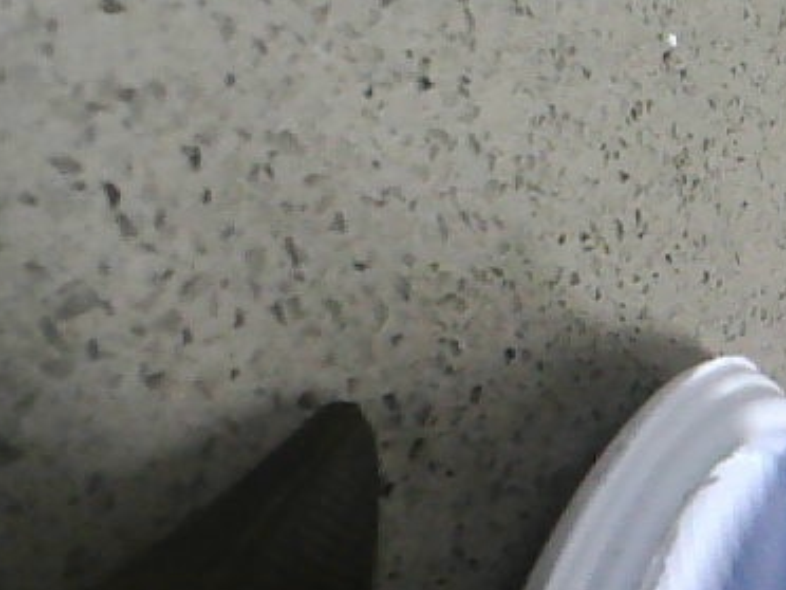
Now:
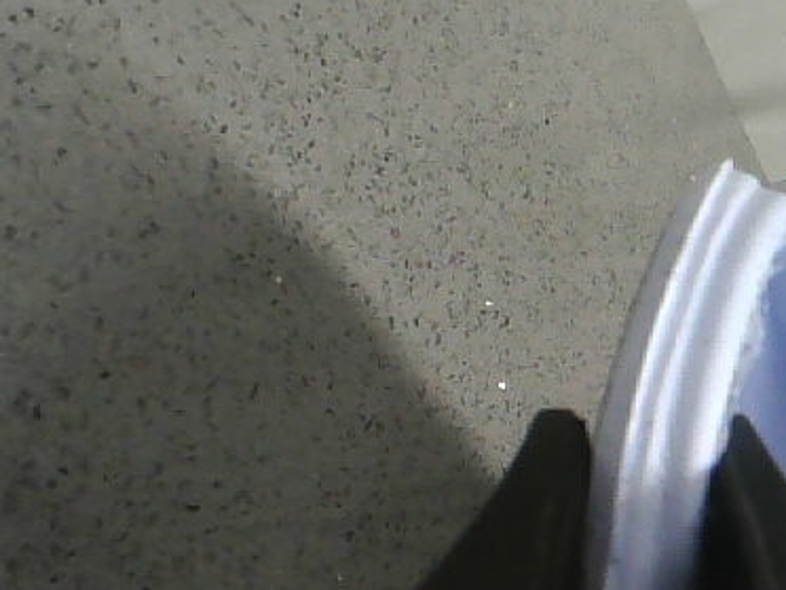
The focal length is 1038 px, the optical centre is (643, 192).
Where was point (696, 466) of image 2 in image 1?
moved
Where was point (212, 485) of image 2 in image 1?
out of view
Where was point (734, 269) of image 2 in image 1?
moved
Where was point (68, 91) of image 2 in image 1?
[756, 147]
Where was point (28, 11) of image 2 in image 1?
[743, 66]
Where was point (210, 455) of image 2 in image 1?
out of view
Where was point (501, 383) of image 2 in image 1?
out of view
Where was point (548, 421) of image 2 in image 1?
on the gripper
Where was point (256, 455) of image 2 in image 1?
out of view
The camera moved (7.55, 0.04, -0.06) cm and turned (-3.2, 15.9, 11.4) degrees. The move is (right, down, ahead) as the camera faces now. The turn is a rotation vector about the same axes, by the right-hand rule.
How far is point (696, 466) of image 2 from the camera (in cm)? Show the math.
Same point in image 1: it moved, so can't triangulate
Depth ≈ 9.8 cm
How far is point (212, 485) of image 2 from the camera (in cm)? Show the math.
Same point in image 1: out of view, so can't triangulate
Depth ≈ 22.4 cm
